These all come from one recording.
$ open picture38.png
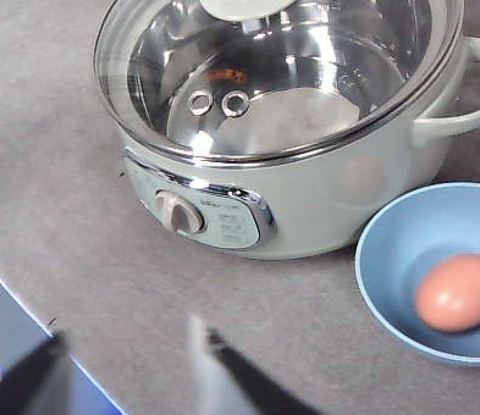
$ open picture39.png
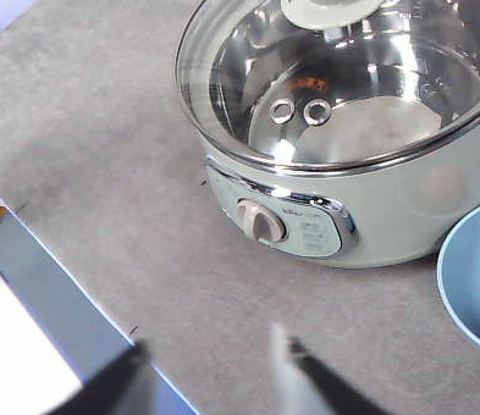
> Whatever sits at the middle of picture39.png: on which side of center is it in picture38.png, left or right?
Left.
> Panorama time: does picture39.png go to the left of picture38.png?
Yes.
